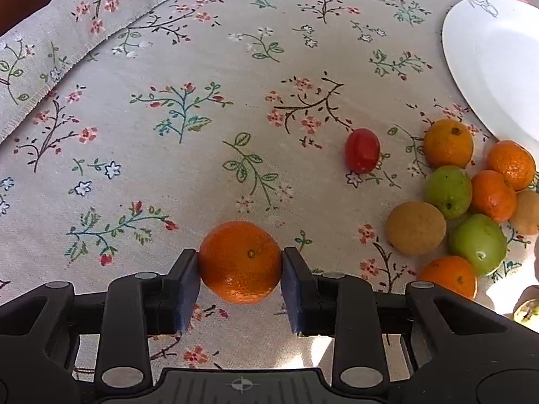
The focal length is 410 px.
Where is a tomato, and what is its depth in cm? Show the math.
Pixel: (362, 144)
Edges: (362, 128), (362, 173)
Size in the image = 173 - 128 = 45 px
Actual size ≈ 2.5 cm
Distance = focal length × actual size / size in the image = 410 × 2.5 / 45 = 22.8 cm
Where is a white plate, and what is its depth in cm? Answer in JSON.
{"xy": [526, 74], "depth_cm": 28.7}
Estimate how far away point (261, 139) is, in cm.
22.7
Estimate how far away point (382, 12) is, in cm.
31.5
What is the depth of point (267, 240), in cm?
14.6
